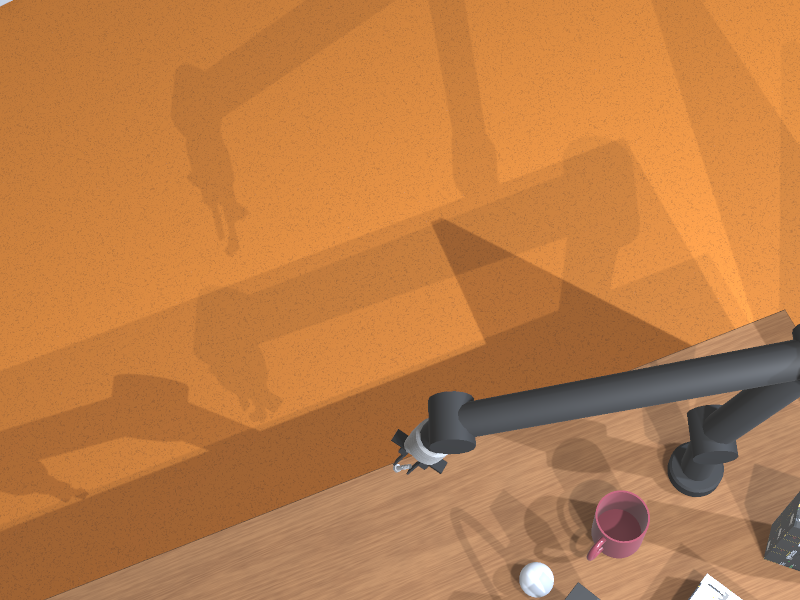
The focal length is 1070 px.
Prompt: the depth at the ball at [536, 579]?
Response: Around 5.7 feet.

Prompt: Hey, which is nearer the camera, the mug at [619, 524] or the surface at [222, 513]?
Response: The mug at [619, 524].

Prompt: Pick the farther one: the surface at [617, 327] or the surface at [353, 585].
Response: The surface at [617, 327].

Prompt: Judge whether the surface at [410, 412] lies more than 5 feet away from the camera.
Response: Yes.

